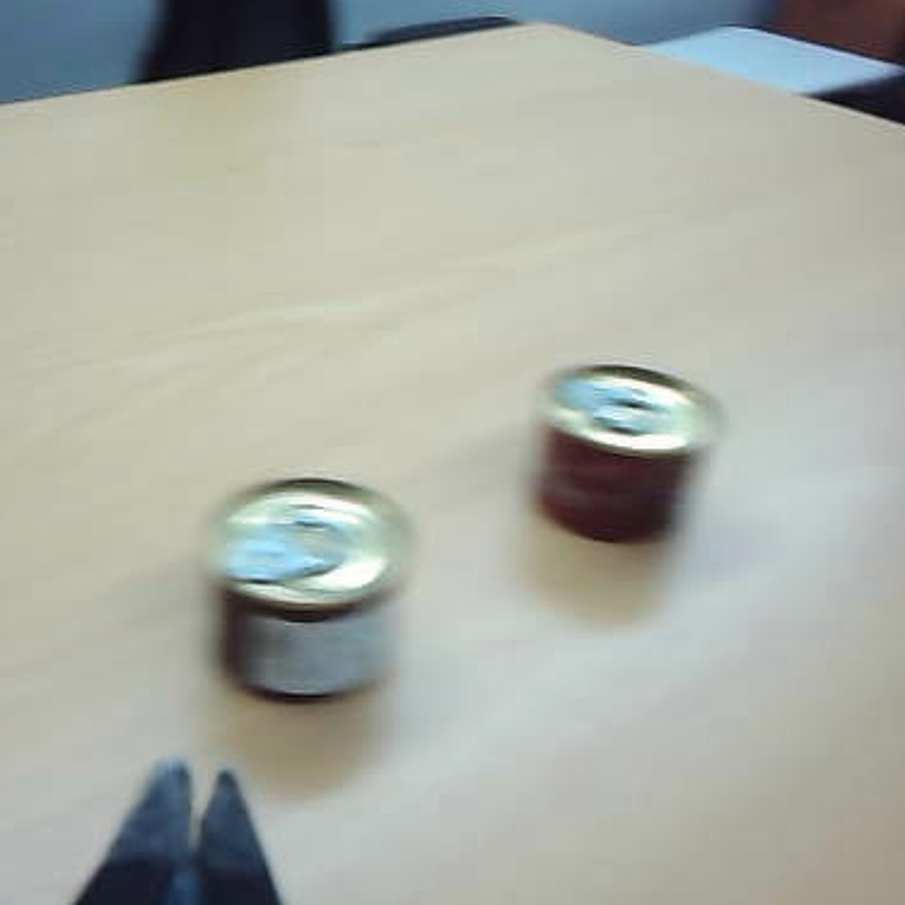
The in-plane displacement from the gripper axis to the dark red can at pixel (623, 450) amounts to 10.9 centimetres to the right and 11.3 centimetres down.
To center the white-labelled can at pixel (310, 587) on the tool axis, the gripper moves 0.9 centimetres to the right and 11.2 centimetres down.
